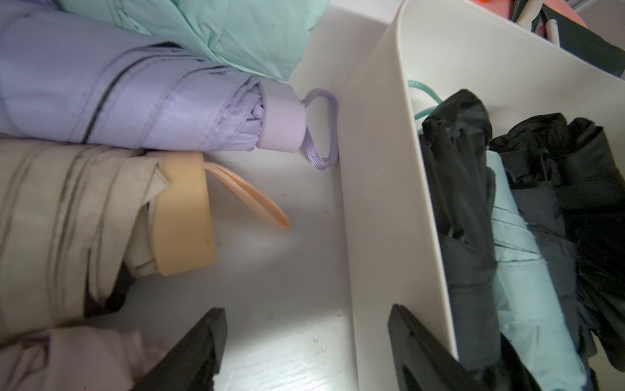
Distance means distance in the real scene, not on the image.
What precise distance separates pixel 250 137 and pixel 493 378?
0.464 ft

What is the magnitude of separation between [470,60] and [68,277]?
257mm

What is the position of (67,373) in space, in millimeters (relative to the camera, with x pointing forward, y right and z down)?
(70, -79, 54)

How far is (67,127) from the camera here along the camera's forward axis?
0.074m

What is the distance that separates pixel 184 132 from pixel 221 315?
0.071m

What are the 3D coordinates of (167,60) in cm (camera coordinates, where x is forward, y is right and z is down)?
(8.6, -5.8, -5.1)

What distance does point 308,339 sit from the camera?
0.136 m

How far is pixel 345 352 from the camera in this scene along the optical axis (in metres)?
0.143

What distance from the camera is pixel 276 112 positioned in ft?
0.348

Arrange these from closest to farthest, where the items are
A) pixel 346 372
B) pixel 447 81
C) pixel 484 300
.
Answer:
pixel 484 300 < pixel 346 372 < pixel 447 81

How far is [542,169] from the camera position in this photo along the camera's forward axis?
16.1cm

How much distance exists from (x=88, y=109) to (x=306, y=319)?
0.139 metres

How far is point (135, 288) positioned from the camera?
10.8 centimetres

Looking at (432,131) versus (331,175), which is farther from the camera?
(331,175)

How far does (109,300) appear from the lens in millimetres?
89

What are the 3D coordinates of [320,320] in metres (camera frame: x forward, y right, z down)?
(0.141, 0.005, 0.074)

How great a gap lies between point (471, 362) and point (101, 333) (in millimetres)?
146

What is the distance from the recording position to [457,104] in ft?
0.369

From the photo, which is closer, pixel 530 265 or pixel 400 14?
pixel 400 14

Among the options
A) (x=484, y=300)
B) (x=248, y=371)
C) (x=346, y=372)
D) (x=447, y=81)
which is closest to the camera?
(x=484, y=300)

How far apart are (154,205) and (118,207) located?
11mm

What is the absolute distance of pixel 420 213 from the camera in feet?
0.278

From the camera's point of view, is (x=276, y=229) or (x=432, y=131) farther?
(x=276, y=229)
